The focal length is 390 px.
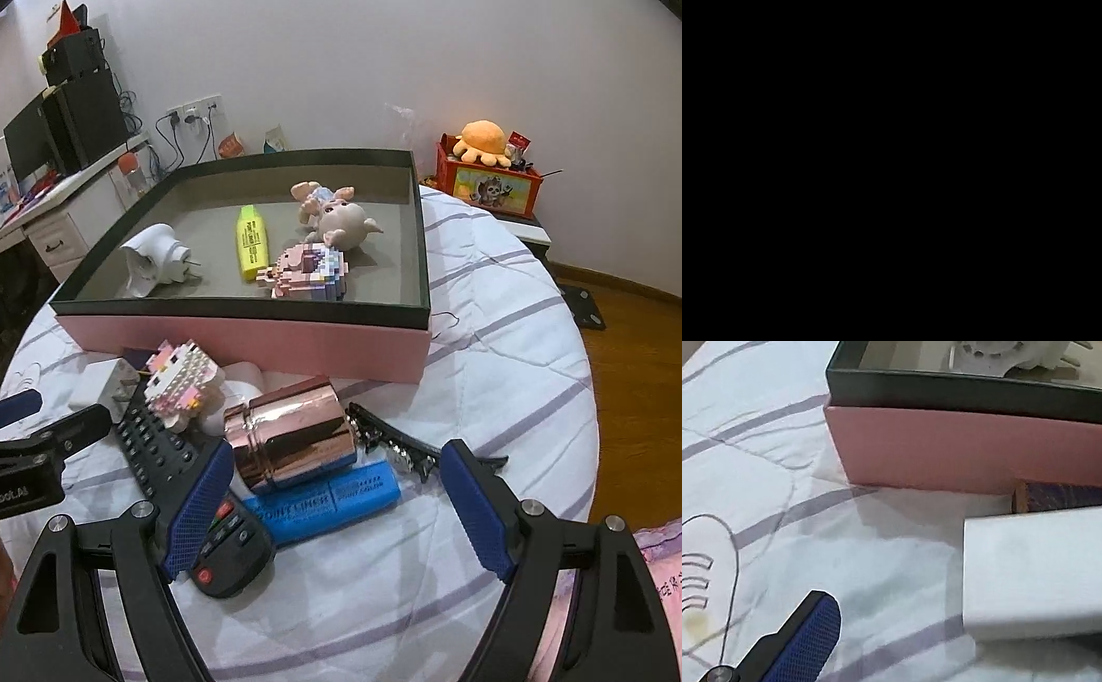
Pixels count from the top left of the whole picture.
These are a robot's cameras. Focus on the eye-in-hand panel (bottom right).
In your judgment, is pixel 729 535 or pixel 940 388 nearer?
pixel 940 388

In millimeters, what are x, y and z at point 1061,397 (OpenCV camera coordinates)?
(50, -35, 105)

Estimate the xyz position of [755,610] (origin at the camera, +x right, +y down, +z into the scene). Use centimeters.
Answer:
(-5.4, 3.7, 13.8)

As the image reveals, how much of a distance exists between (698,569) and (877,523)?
0.265 feet

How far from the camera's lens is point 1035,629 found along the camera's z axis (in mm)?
109

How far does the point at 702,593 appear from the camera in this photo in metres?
0.143

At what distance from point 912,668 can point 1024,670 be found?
3.8 centimetres

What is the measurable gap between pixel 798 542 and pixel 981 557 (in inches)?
2.85

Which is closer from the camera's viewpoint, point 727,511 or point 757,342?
point 727,511

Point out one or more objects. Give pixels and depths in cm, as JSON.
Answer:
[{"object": "white charger", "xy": [1039, 572], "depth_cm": 10.9}, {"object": "striped white cloth", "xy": [768, 459], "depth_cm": 17.2}]

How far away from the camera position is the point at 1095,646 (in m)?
0.115

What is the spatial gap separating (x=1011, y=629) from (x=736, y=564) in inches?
4.22

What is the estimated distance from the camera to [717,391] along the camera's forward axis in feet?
0.660

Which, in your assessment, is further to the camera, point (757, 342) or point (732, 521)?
point (757, 342)

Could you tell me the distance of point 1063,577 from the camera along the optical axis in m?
0.105

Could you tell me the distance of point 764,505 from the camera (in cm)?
16.0

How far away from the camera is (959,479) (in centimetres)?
14.7

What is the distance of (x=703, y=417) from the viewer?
19.2 cm
